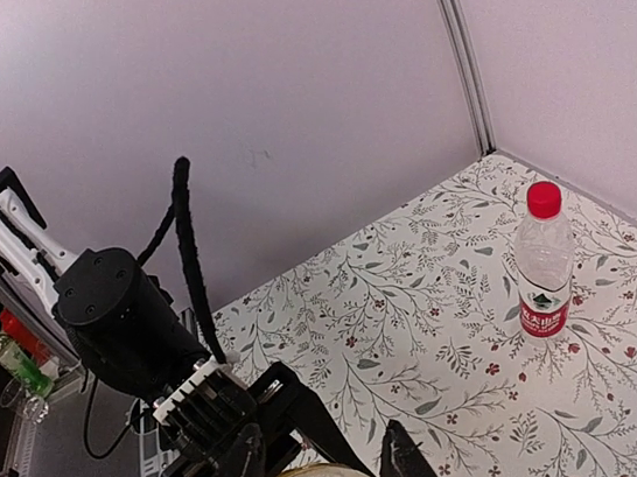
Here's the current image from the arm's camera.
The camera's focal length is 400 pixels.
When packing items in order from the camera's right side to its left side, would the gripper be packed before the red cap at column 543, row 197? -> No
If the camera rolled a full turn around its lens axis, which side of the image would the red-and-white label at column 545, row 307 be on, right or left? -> Right
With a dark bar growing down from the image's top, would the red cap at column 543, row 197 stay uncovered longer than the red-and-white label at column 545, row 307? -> No
